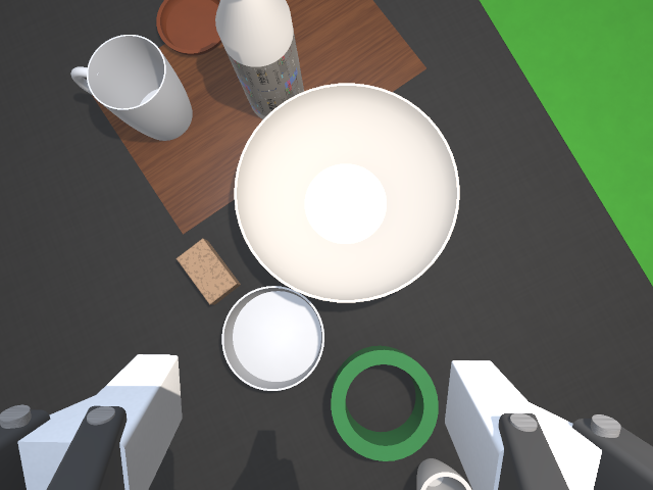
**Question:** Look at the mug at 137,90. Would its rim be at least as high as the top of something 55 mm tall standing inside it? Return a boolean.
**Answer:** True

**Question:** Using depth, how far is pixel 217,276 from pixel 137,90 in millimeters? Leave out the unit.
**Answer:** 237

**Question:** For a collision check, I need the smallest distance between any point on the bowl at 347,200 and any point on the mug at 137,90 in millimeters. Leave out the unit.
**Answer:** 88

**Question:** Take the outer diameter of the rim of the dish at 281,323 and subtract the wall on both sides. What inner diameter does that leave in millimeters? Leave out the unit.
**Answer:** 102

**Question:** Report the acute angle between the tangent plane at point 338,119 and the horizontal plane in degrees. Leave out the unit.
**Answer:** 42

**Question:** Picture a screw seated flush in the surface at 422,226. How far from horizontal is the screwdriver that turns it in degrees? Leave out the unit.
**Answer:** 48

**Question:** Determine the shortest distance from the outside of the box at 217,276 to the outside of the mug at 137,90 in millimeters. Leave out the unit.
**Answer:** 126

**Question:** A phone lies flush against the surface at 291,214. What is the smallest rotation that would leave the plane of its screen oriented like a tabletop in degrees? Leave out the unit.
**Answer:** 34

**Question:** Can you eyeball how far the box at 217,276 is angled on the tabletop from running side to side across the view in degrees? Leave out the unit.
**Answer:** 52

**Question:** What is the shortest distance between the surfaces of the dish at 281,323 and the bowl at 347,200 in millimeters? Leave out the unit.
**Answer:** 15

